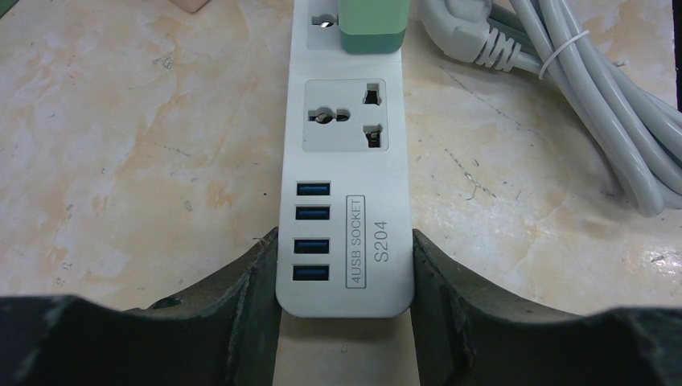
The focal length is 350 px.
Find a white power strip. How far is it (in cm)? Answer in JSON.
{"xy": [344, 251], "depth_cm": 12.3}
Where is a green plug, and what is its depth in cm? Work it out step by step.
Location: (372, 19)
Edges: (339, 26), (406, 26)
Span in the image = 406 - 339 = 67 px
Physical span: about 2.6 cm
Depth = focal length * physical span / span in the image = 350 * 2.6 / 67 = 13.6 cm
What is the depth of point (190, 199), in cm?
16.4
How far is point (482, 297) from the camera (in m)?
0.08
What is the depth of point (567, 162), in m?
0.16
